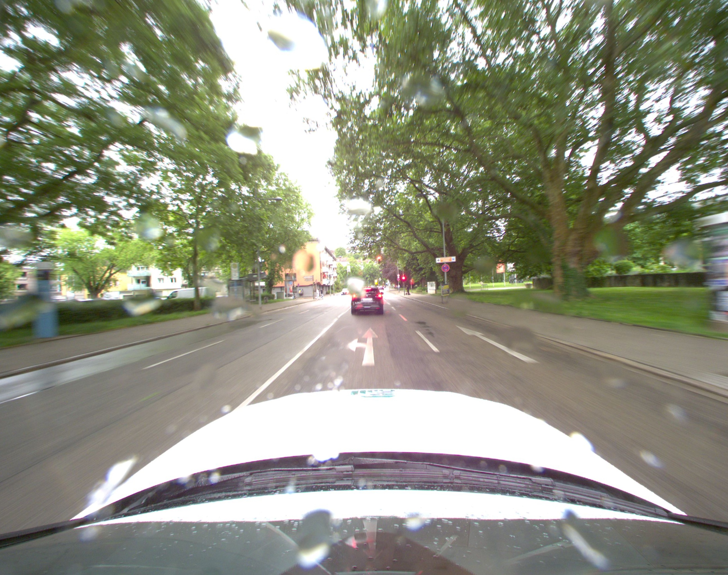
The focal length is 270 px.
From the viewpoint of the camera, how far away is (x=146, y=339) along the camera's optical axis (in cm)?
1001

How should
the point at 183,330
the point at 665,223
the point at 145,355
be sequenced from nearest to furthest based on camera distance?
the point at 145,355 < the point at 183,330 < the point at 665,223

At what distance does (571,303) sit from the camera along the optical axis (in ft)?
41.8

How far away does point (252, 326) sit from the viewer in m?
12.3

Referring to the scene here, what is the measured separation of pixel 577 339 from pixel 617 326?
7.91 ft

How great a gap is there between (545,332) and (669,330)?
9.20 ft

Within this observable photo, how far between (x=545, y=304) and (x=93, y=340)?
19.0 m

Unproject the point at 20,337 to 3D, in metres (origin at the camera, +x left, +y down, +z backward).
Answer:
(12.65, 1.85, -9.89)

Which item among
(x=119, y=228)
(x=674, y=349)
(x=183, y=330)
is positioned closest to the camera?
(x=674, y=349)

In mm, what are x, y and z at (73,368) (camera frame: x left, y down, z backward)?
(6788, 1880, -6251)

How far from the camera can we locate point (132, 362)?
6.52m

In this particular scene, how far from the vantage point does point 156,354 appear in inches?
292

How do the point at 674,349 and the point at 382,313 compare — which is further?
the point at 382,313

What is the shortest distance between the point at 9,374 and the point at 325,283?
5637 cm

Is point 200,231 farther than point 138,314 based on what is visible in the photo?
Yes

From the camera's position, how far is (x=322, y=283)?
199ft

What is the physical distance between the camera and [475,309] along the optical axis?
15.4m

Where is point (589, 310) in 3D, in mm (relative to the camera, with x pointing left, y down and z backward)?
(-8741, 941, -10784)

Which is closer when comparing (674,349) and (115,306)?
(674,349)

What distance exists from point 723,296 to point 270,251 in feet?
114

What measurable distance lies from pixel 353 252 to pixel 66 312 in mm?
24096

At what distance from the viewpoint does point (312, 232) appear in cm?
3702

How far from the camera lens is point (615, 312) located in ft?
32.2
